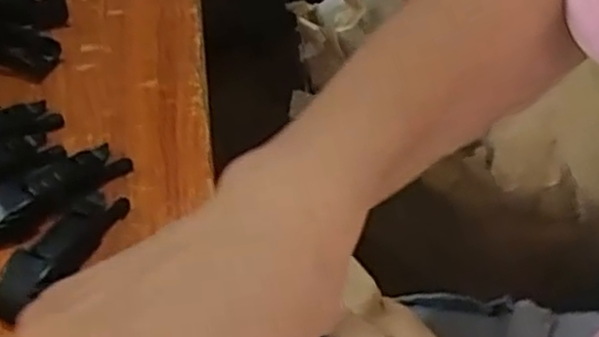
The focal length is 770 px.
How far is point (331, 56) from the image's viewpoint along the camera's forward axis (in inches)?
20.61

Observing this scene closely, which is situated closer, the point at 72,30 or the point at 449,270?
the point at 72,30

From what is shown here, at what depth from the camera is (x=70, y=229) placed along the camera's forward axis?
31.2 cm

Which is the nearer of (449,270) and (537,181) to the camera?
(537,181)

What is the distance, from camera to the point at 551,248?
0.57 meters

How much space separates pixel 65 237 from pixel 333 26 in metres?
0.26

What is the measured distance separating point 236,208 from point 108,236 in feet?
0.36

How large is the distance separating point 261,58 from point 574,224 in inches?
15.63

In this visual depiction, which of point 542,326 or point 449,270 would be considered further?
point 449,270

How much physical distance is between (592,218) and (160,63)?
1.097 ft

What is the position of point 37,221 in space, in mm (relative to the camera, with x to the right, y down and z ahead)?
(-111, 22, 320)

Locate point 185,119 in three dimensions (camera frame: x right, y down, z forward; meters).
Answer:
(-0.058, -0.025, 0.386)

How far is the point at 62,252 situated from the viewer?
303 mm

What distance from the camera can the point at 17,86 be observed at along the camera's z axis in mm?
399

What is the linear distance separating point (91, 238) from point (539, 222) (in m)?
0.37

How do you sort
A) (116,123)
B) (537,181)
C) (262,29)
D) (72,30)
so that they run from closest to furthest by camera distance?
(116,123)
(72,30)
(537,181)
(262,29)

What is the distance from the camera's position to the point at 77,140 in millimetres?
370

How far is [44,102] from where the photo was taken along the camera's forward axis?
15.07 inches

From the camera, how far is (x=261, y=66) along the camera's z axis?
848 mm

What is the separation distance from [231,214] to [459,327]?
25.3 cm

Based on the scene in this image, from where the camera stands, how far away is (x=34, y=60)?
15.99 inches

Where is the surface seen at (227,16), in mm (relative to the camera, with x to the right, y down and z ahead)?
(-74, -155, 781)

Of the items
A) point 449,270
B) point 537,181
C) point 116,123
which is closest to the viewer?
point 116,123
